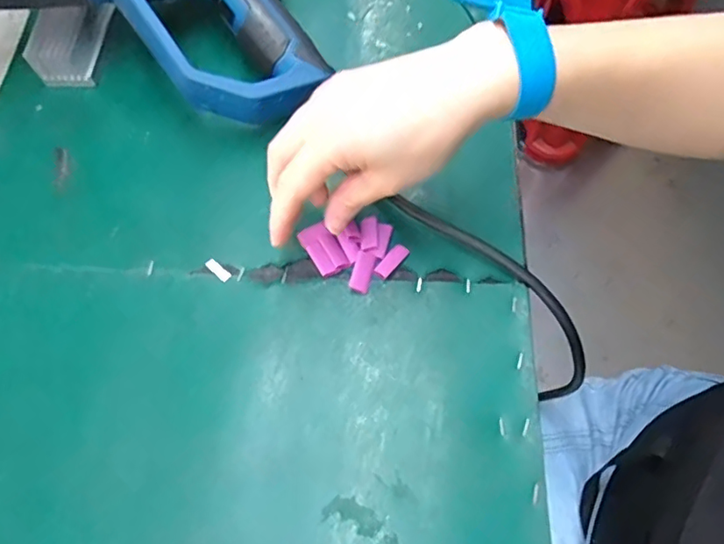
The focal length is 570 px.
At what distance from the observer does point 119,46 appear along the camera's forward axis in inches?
17.72

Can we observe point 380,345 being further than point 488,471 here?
Yes

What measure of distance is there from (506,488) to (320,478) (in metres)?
0.101

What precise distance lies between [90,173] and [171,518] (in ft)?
0.807

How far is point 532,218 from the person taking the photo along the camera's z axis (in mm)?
1130

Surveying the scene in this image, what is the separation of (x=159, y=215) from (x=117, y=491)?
0.178 meters

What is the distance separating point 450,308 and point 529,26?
6.49 inches

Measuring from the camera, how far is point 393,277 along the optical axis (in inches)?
14.46

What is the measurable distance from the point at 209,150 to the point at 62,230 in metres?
0.114

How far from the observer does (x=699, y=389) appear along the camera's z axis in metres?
0.465

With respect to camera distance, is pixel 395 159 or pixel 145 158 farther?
pixel 145 158

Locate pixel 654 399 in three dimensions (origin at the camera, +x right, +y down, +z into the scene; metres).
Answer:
(0.242, 0.106, 0.474)

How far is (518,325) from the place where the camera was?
1.149 feet

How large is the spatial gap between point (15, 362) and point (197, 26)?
1.005 ft

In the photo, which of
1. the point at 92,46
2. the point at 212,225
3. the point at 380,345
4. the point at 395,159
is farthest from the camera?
the point at 92,46

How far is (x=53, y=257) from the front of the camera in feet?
1.263

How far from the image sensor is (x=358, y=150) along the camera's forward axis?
0.298 meters

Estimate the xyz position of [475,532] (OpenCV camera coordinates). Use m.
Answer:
(0.060, 0.138, 0.304)

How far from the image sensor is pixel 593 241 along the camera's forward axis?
1.163 m

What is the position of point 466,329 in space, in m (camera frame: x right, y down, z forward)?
(0.065, 0.035, 0.353)

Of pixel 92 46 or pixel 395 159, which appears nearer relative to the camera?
pixel 395 159

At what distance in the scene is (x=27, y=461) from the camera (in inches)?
13.05

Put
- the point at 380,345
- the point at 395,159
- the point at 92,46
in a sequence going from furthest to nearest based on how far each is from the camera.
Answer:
the point at 92,46 > the point at 380,345 > the point at 395,159
